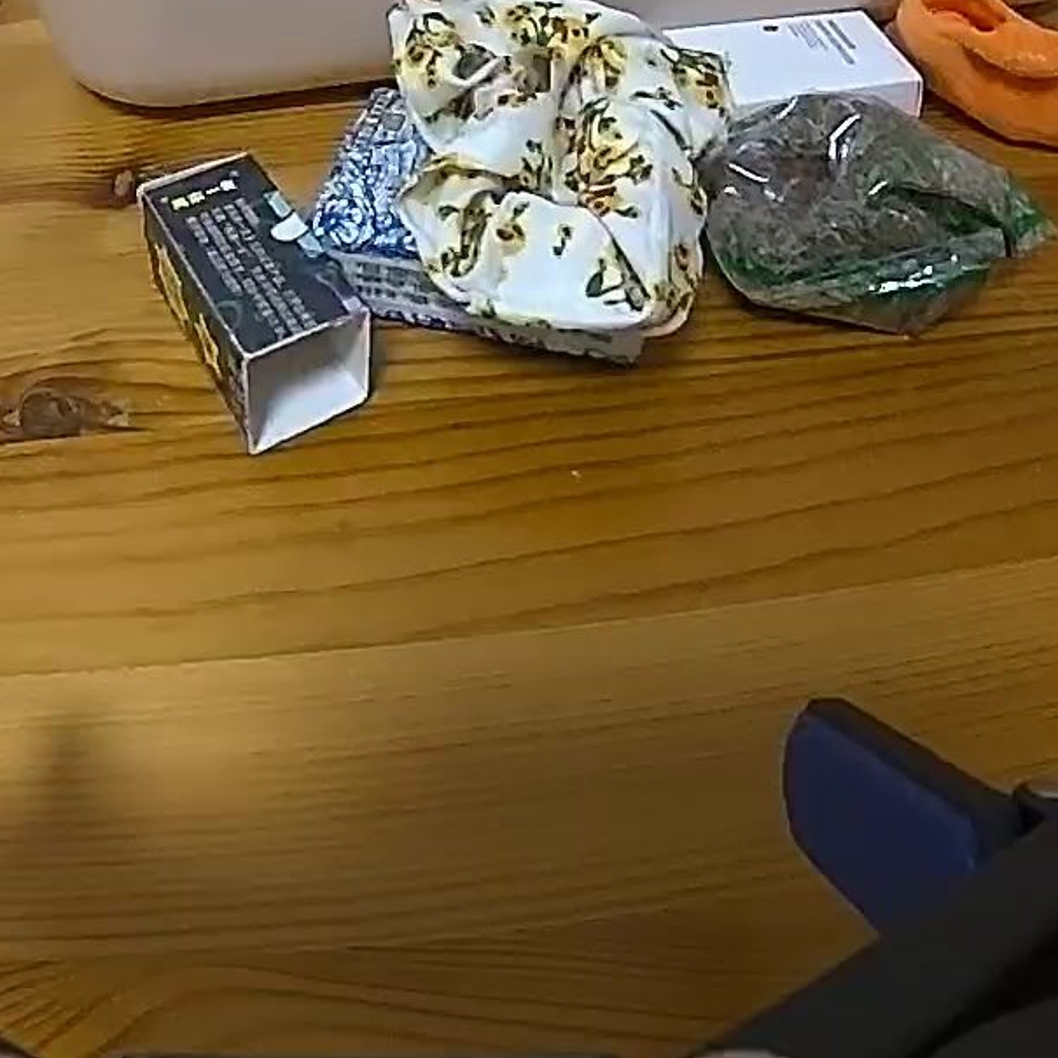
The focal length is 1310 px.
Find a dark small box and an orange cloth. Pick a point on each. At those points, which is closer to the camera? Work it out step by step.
Dark small box: at (257, 303), depth ≈ 21.9 cm
Orange cloth: at (1018, 58), depth ≈ 25.0 cm
Compare the depths: 21.9 < 25.0
Closer: dark small box
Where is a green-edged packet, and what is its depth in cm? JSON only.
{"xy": [861, 215], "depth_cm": 21.9}
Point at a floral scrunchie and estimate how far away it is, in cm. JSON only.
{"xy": [563, 172], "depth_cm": 21.9}
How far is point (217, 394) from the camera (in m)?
0.237
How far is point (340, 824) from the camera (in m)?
0.181
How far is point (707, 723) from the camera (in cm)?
18.7
